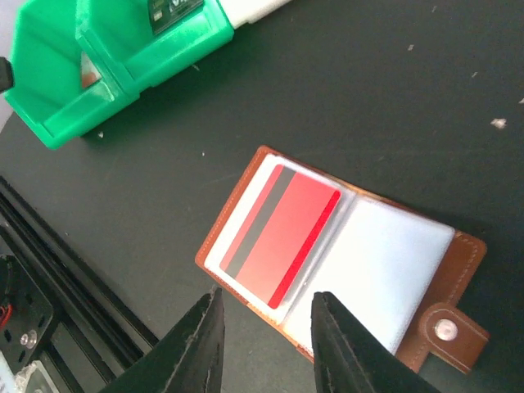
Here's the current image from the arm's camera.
How far across, left or right, is the brown card holder at (440,331) from the jaws?
A) 8.0 centimetres right B) 8.0 centimetres left
A
how far forward must the claw go to be level with the brown card holder at (440,331)
A) 3.4 centimetres B) 1.6 centimetres C) 0.7 centimetres
A
Looking at the wrist camera feed, what's the up/down separation between the brown card holder at (440,331) and the gripper's pointing line?
A) 4.7 centimetres down B) 4.7 centimetres up
A
